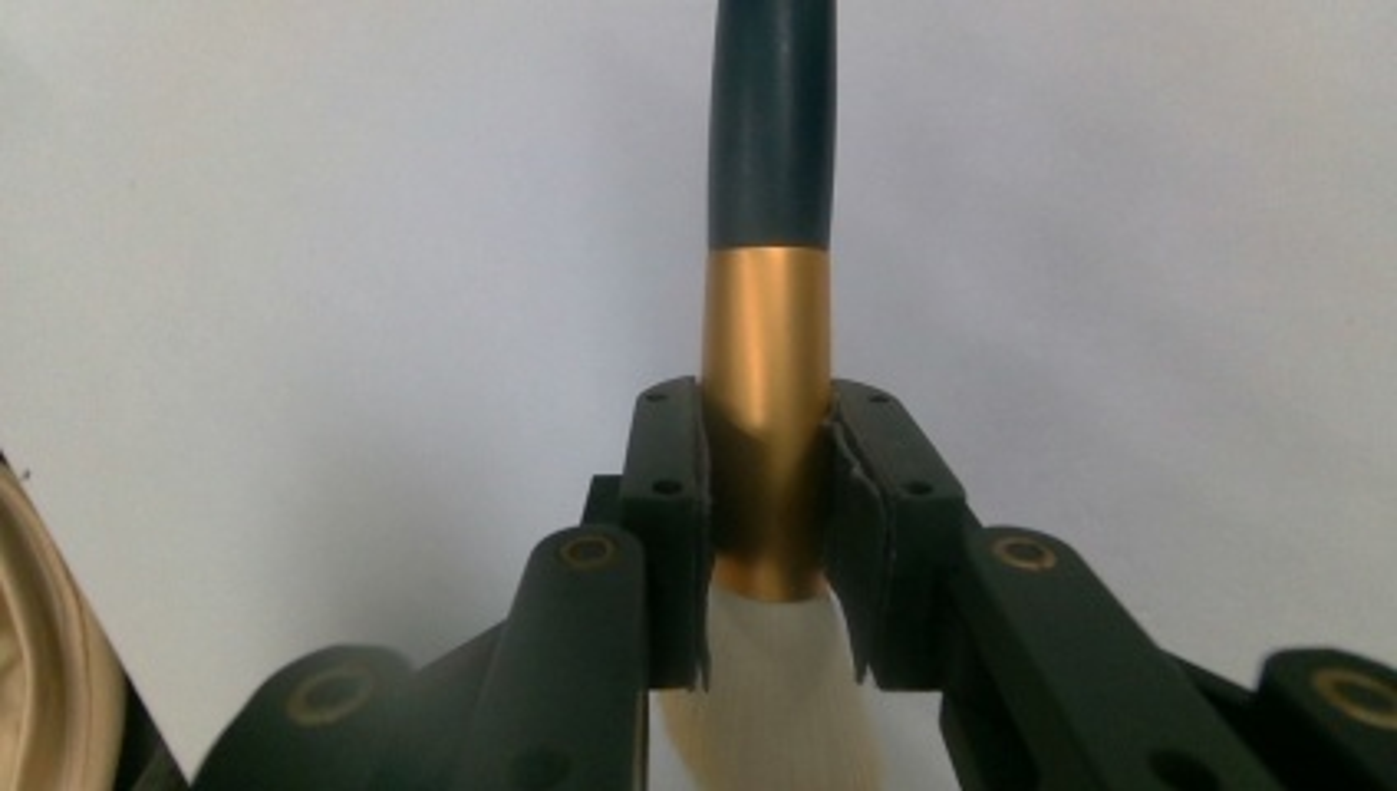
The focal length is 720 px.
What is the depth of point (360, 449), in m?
0.17
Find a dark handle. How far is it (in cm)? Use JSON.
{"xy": [772, 57], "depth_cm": 7.6}
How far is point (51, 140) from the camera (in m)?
0.21
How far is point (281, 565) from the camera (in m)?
0.17
